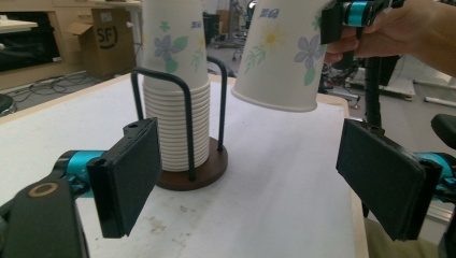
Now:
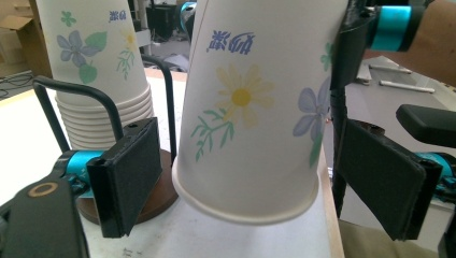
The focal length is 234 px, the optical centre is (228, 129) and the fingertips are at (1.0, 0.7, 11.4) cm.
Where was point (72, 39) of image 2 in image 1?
[165, 40]
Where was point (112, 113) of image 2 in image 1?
[186, 96]
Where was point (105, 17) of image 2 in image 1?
[189, 26]
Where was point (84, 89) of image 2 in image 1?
[169, 77]
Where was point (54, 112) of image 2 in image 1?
[139, 95]
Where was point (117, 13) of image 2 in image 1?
[196, 23]
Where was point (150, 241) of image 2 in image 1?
[200, 203]
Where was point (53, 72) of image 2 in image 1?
[145, 65]
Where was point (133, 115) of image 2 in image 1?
[198, 101]
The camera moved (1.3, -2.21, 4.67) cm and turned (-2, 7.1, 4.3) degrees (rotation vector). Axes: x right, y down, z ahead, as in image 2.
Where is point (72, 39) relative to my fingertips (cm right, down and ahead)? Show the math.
Same point in image 1: (165, 40)
Lens distortion: small
Without the rotation = (165, 40) rotated by (2, -7.1, -4.3) degrees = (124, 33)
Shift in x = 124 - 72 = 52 px
Pixels from centre = 124 - 228 = -104 px
Depth = (focal length * move right - pixels from centre * move ahead) / shift = (234 * 1.3 - (-104) * 4.67) / 52 = (304.2 - (-485.68)) / 52 = 789.88 / 52 = 15.2 cm
Right of the camera = (x - centre x) * depth / focal length = (72 - 228) * 15.2 / 234 = -10.1 cm
Down from the camera = (y - centre y) * depth / focal length = (39 - 129) * 15.2 / 234 = -5.8 cm
Offset = (right, down, depth) - fingertips = (-10.1, -5.8, 15.2) - (1.0, 0.7, 11.4) = (-11.1, -6.5, 3.8) cm
Between the fingers? no
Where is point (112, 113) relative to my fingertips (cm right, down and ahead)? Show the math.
Same point in image 1: (186, 96)
Lens distortion: small
Without the rotation = (186, 96) rotated by (2, -7.1, -4.3) degrees = (152, 91)
Shift in x = 152 - 112 = 40 px
Pixels from centre = 152 - 228 = -76 px
Depth = (focal length * move right - pixels from centre * move ahead) / shift = (234 * 1.3 - (-76) * 4.67) / 40 = (304.2 - (-354.92)) / 40 = 659.12 / 40 = 16.5 cm
Right of the camera = (x - centre x) * depth / focal length = (112 - 228) * 16.5 / 234 = -8.2 cm
Down from the camera = (y - centre y) * depth / focal length = (113 - 129) * 16.5 / 234 = -1.1 cm
Offset = (right, down, depth) - fingertips = (-8.2, -1.1, 16.5) - (1.0, 0.7, 11.4) = (-9.2, -1.8, 5.1) cm
Between the fingers? no
